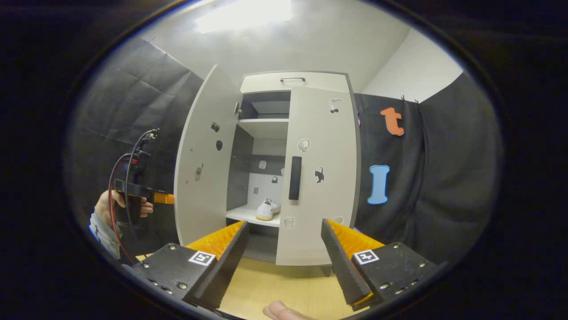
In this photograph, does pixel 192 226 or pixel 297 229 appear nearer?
pixel 192 226

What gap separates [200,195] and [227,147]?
0.227m

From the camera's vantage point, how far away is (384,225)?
30.81 inches

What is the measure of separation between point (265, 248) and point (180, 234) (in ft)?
1.325

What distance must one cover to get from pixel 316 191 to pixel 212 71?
559mm

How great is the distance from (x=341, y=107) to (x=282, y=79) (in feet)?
0.967

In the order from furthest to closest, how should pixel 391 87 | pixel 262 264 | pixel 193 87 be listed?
pixel 391 87
pixel 193 87
pixel 262 264

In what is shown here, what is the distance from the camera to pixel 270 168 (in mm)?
796

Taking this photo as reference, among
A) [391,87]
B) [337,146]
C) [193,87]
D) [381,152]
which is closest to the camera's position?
[337,146]

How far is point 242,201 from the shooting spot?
2.392ft

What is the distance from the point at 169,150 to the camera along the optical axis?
2.081ft

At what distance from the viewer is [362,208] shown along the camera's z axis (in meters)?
0.853

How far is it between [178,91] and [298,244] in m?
1.098

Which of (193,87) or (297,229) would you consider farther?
(193,87)

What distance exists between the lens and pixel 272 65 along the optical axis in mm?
1638

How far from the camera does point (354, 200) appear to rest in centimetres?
42.5

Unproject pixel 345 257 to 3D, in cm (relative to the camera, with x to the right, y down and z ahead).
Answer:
(4.2, 7.4, 7.2)

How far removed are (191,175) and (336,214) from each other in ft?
1.524

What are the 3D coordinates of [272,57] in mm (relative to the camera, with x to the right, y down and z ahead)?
(-161, -1650, 1449)

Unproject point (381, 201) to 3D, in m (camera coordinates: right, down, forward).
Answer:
(0.693, 0.308, 0.818)

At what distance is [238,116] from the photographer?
56.6 cm

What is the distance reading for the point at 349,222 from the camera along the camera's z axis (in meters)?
0.418

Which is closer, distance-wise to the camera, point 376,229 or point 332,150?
point 332,150
